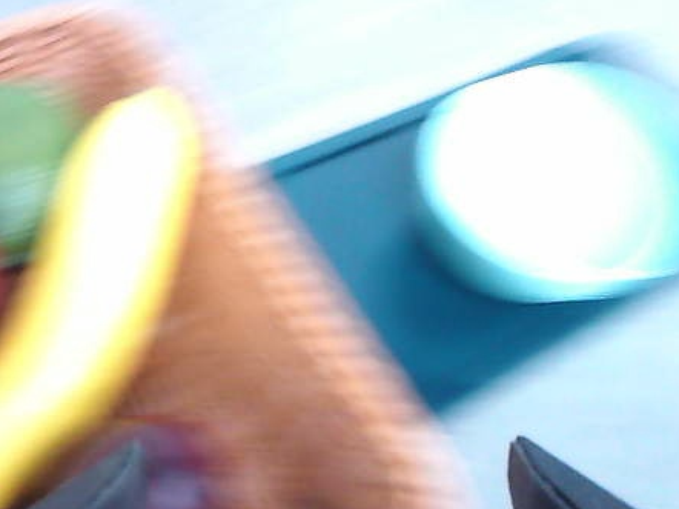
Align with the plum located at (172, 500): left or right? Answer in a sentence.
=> Aligning the TCP with the plum located at (172, 500) requires a shift to the left.
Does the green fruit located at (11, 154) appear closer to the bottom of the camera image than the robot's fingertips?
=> No.
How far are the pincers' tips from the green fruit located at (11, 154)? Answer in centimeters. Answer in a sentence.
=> Distance from the claw tips to the green fruit located at (11, 154) is estimated at 21.4 centimeters.
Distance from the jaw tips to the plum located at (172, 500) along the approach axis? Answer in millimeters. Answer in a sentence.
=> The axial distance from the jaws to the plum located at (172, 500) is 76 millimeters.
